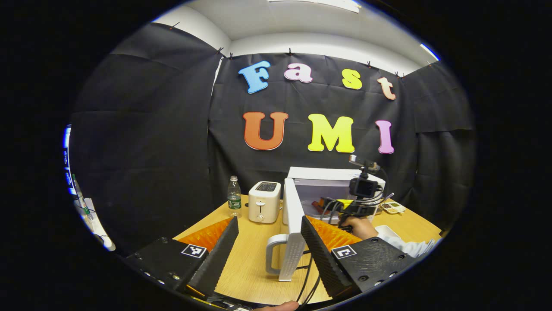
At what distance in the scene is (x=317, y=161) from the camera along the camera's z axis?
0.87 m

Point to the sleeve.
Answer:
[409, 246]

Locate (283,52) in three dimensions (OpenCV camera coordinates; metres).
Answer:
(0.082, -1.057, 0.892)

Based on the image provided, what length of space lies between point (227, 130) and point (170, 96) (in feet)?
1.66

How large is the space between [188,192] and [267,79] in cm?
109.2

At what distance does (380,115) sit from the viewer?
800mm

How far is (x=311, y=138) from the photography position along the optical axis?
877 millimetres

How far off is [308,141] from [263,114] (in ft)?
1.22

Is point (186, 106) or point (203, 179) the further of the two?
point (203, 179)

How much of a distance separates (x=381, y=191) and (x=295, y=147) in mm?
675

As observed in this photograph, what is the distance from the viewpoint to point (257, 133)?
0.92 metres

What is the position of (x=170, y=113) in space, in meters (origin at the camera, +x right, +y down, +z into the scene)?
(-0.633, -0.300, 0.625)

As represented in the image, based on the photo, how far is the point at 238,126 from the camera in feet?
3.05

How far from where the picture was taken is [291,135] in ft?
2.92

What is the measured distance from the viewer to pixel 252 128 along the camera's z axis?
920mm

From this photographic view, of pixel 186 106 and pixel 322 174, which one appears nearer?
pixel 322 174

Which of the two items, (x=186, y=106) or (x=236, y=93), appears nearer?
(x=186, y=106)

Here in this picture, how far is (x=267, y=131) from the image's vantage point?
908 mm
